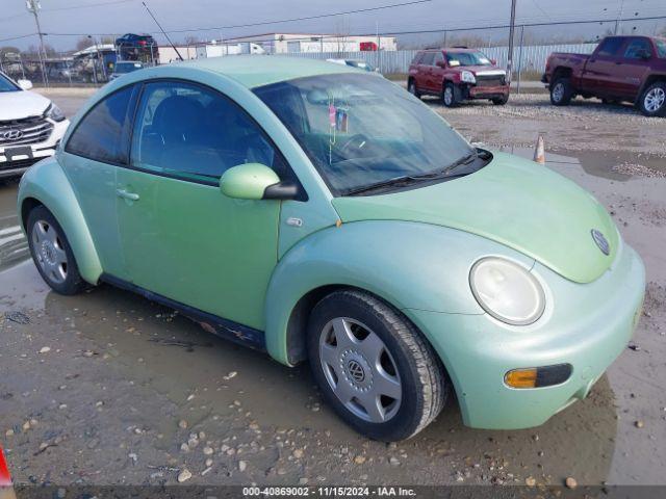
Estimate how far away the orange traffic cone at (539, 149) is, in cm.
519.9
